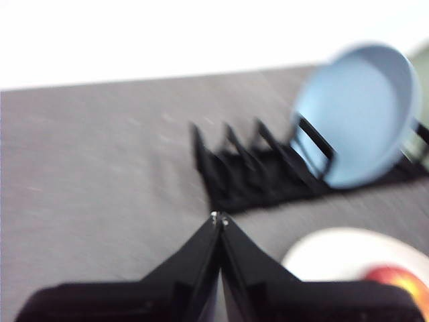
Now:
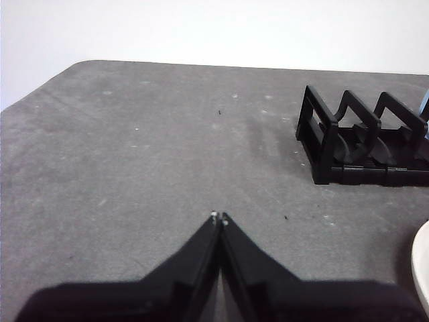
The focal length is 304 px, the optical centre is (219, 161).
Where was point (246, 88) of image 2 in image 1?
[146, 110]
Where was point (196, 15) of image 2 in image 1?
[79, 34]
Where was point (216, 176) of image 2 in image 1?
[120, 232]
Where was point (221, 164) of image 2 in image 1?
[124, 216]
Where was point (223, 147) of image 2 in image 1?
[126, 195]
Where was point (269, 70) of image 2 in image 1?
[169, 79]
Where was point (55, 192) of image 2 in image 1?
out of view
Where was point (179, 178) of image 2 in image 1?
[84, 245]
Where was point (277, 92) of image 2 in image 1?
[176, 111]
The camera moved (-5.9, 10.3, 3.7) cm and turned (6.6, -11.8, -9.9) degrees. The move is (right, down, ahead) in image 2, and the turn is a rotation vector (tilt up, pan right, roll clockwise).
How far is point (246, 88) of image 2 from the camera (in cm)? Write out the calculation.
Same point in image 1: (146, 110)
Lens distortion: small
With the camera's turn undone = (146, 110) rotated by (-6.6, 11.8, 9.9) degrees = (217, 140)
Shift in y = 140 − 88 = 52 px
Pixels from centre = 140 − 161 = -21 px
Depth = (focal length × move down − pixels from centre × move ahead) ÷ shift = (304 × 10.3 − (-21) × 3.7) ÷ 52 = (3131.2 − (-77.7)) ÷ 52 = 3208.9 ÷ 52 = 61.7 cm
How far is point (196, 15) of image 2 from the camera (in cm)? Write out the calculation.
Same point in image 1: (79, 34)
Lens distortion: small
With the camera's turn undone = (79, 34) rotated by (-6.6, 11.8, 9.9) degrees = (171, 65)
Shift in y = 65 − 15 = 50 px
Pixels from centre = 65 − 161 = -96 px
Depth = (focal length × move down − pixels from centre × move ahead) ÷ shift = (304 × 10.3 − (-96) × 3.7) ÷ 50 = (3131.2 − (-355.2)) ÷ 50 = 3486.4 ÷ 50 = 69.7 cm
